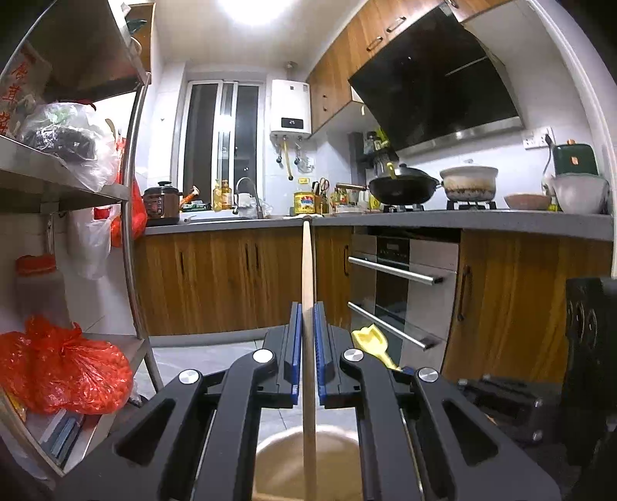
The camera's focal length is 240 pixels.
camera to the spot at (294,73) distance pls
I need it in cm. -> about 182.6 cm
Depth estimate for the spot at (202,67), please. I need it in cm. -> about 157.5 cm
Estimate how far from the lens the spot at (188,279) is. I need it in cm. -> about 129.2 cm
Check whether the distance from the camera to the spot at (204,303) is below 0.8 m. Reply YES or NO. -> NO
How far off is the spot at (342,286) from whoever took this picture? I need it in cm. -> about 119.0 cm
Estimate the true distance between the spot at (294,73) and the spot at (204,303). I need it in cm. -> about 216.7 cm
